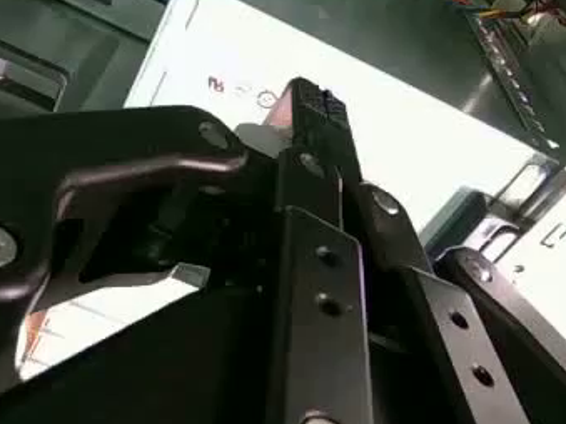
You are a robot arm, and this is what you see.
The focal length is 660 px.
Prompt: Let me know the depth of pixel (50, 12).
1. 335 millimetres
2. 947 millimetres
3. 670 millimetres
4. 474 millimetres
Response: 1.

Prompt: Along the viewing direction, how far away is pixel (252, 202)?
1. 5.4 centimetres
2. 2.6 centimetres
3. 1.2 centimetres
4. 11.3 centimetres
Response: 4.

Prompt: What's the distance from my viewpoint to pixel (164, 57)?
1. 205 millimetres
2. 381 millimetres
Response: 1.

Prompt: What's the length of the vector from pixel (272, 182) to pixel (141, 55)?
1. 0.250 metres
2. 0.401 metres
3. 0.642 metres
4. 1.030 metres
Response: 1.

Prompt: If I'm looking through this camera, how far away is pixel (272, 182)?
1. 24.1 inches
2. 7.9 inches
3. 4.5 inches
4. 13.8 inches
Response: 3.

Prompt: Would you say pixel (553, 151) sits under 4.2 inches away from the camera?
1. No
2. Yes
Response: 1.

